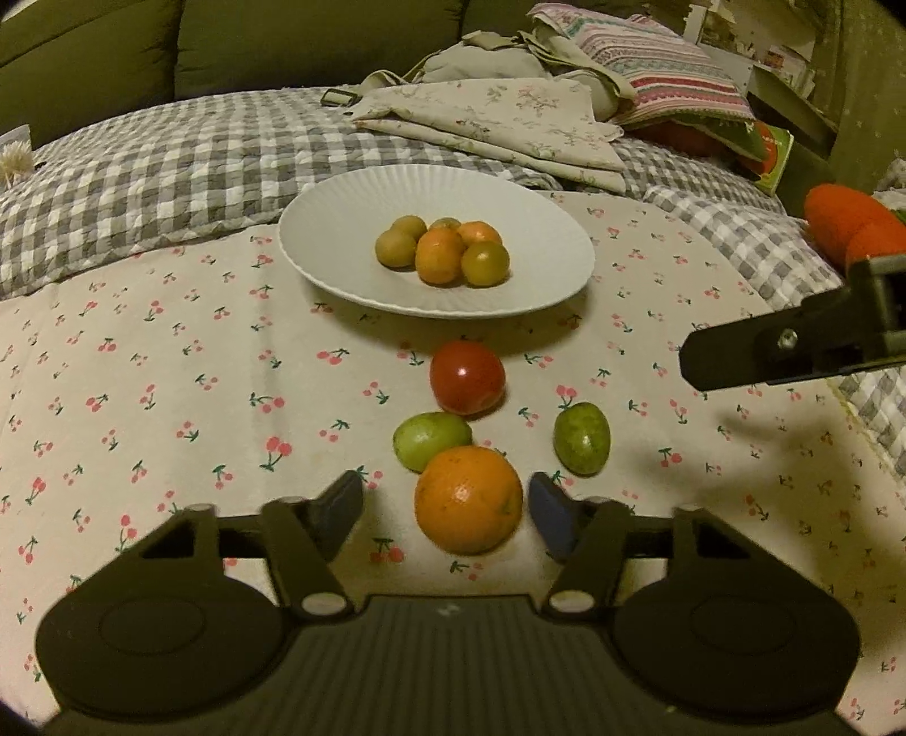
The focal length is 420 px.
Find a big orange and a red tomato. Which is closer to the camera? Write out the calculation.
Big orange: at (468, 499), depth: about 14.4 cm
Red tomato: at (466, 376), depth: about 19.6 cm
Compare the depths: 14.4 < 19.6
Closer to the camera: big orange
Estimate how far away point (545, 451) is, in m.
0.200
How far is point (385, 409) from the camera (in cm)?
20.7
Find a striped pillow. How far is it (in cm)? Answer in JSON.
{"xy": [657, 68], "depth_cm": 45.3}
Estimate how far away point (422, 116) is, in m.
0.351
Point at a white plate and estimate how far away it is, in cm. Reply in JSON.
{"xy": [339, 226], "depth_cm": 28.0}
